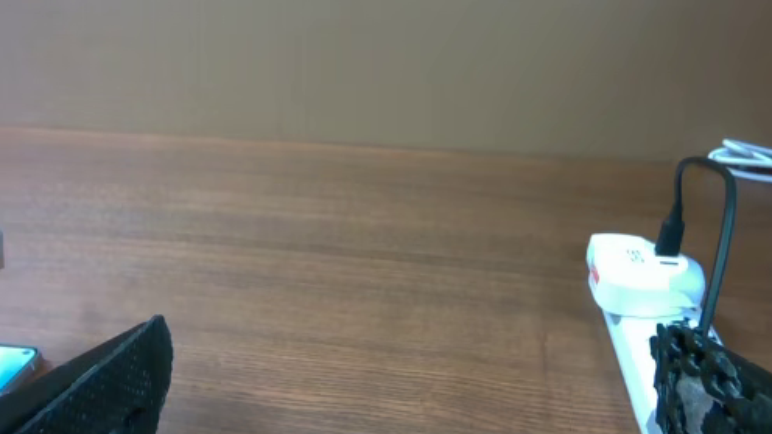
To line up on the phone, the camera view shows the gripper should go down.
Centering the tool tip on the phone calls for a sideways translation of 25.4 centimeters left.
